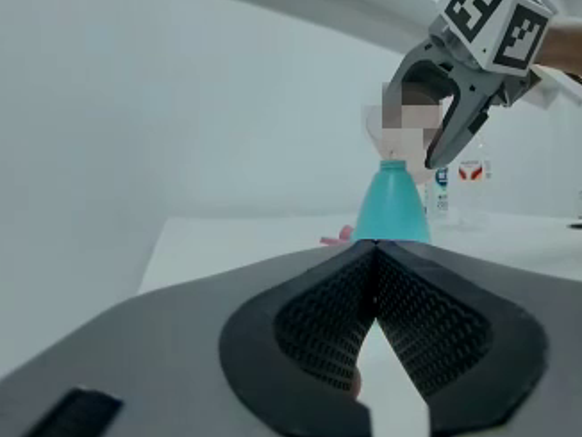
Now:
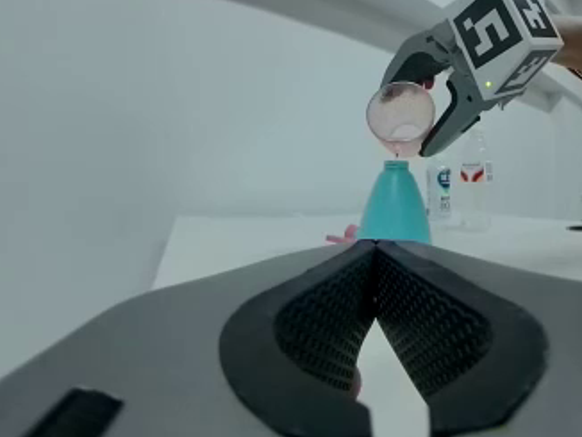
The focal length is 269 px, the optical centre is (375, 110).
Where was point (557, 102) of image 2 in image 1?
[554, 99]
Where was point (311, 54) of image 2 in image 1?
[305, 51]
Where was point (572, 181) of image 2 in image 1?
[569, 177]
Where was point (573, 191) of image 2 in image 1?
[571, 188]
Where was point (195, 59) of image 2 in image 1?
[187, 57]
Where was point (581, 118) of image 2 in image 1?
[577, 114]
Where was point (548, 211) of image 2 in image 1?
[547, 209]
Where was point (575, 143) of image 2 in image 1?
[572, 140]
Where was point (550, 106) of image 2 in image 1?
[547, 102]
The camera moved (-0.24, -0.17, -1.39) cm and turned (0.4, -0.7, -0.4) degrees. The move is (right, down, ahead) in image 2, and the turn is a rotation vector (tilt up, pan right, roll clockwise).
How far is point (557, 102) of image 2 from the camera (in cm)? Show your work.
In image 1: (554, 99)
Lens distortion: too large to triangulate
Estimated depth ≈ 193.4 cm
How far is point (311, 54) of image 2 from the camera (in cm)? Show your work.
In image 1: (305, 51)
Lens distortion: small
With the camera's turn undone = (305, 51) rotated by (-0.4, 0.7, 0.4) degrees = (309, 53)
Parallax in x = 309 - 311 = -2 px, too small to triangulate
Estimated depth ≈ 82.8 cm
